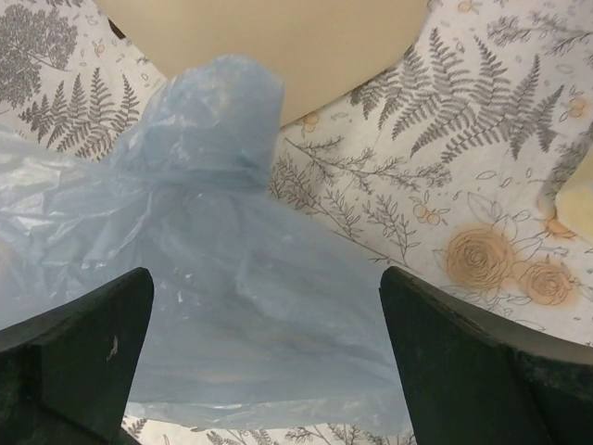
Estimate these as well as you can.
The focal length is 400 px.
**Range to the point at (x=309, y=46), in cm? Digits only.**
22.0

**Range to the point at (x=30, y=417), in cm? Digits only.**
7.0

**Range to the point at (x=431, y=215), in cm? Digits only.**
28.0

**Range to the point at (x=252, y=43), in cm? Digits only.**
19.6

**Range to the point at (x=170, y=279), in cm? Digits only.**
27.9

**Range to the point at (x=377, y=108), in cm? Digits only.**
30.2

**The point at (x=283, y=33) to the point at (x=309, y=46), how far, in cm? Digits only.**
2.6

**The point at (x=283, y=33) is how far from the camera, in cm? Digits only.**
19.8

